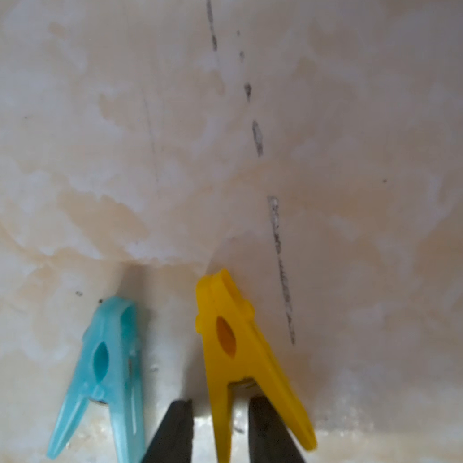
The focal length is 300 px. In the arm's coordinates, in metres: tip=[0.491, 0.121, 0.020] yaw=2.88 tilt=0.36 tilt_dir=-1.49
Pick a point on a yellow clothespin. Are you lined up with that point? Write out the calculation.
Yellow clothespin: at (237, 349)
Spot straight below the gripper: (217, 425)
Offset right in the picture ≈ 0.006 m
Offset up in the picture ≈ 0.028 m
Picture right, in the arm's axes = (cos(yaw), sin(yaw)) = (cos(2.88), sin(2.88)) = (-0.966, 0.259)
Picture up, in the arm's axes = (-sin(yaw), cos(yaw)) = (-0.259, -0.966)
Move = offset right × picture right + offset up × picture up = 0.006 × (-0.966, 0.259) + 0.028 × (-0.259, -0.966) = (-0.013, -0.025) m
New position = tip + move = (0.491, 0.121) + (-0.013, -0.025) = (0.478, 0.096) m
Length of the move = √((-0.013)² + (-0.025)²) = 0.028 m
Lined up (within 0.02 m)? 0.028 ≥ 0.02, so no
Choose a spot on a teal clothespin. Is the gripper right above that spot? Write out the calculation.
Teal clothespin: at (110, 373)
Spot straight below the gripper: (217, 425)
Offset right in the picture ≈ -0.032 m
Offset up in the picture ≈ 0.017 m
Picture right, in the arm's axes = (cos(yaw), sin(yaw)) = (cos(2.88), sin(2.88)) = (-0.966, 0.259)
Picture up, in the arm's axes = (-sin(yaw), cos(yaw)) = (-0.259, -0.966)
Move = offset right × picture right + offset up × picture up = -0.032 × (-0.966, 0.259) + 0.017 × (-0.259, -0.966) = (0.027, -0.025) m
New position = tip + move = (0.491, 0.121) + (0.027, -0.025) = (0.518, 0.096) m
Length of the move = √(0.027² + (-0.025)²) = 0.037 m
Lined up (within 0.02 m)? 0.037 ≥ 0.02, so no
